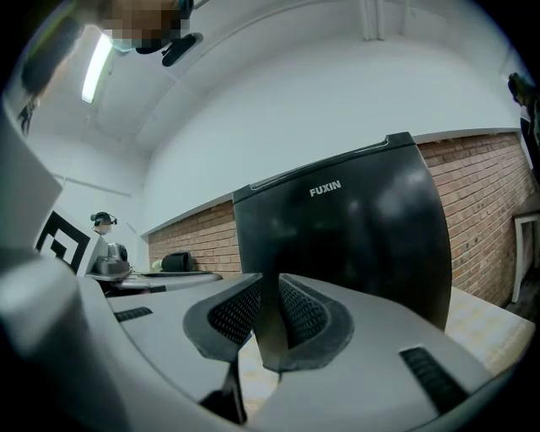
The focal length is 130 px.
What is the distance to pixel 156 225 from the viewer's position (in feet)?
4.035

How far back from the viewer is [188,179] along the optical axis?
1012 mm

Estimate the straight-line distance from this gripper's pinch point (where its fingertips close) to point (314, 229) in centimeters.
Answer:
13.1

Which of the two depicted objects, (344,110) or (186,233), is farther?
(186,233)

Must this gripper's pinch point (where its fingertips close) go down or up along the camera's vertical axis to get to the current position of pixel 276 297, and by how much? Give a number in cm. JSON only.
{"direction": "down", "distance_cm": 11.3}

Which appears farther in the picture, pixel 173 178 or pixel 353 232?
pixel 173 178

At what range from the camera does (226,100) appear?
99.7 centimetres

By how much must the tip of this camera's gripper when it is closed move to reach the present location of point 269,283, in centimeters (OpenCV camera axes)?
(0.5, 8.8, 12.6)

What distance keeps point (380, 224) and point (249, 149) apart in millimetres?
786

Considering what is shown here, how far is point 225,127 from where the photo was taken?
0.904 meters

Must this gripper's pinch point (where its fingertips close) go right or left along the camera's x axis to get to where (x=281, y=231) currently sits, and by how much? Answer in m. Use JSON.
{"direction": "right", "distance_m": 0.027}

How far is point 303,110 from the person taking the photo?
636mm

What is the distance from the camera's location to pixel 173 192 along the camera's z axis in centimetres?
111.5

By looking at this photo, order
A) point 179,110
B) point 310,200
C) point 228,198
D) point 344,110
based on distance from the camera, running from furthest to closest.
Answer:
point 179,110, point 228,198, point 344,110, point 310,200

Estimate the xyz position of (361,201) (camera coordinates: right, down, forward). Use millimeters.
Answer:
(144, -18, 178)

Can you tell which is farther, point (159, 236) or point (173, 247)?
point (159, 236)

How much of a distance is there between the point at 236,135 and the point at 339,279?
1.001m

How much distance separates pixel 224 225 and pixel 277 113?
86.9cm

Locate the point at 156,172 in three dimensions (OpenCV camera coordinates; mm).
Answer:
(-1716, -606, 1496)

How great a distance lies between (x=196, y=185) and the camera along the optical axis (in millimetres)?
941

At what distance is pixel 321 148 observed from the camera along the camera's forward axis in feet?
1.864

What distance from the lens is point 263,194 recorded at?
0.258 m

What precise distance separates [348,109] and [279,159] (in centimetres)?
49.8

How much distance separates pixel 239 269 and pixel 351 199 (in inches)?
32.47

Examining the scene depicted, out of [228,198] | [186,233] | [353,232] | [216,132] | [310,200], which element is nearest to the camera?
[353,232]

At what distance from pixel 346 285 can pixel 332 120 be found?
756 mm

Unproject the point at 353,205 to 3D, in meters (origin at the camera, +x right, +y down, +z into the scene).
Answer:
(0.133, -0.012, 0.182)
